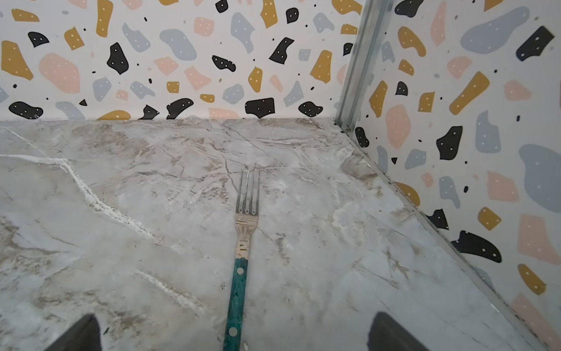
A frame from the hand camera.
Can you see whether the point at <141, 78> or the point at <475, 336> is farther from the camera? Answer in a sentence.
That would be the point at <141, 78>.
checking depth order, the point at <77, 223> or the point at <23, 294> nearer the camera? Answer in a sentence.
The point at <23, 294> is closer.
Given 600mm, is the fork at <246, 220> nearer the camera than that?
Yes.
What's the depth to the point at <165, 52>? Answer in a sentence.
I'd estimate 416mm.
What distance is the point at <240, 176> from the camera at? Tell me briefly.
Close to 344mm.
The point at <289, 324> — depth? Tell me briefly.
Approximately 214mm.
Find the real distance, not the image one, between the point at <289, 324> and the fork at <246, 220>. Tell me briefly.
Around 103mm, point to point.
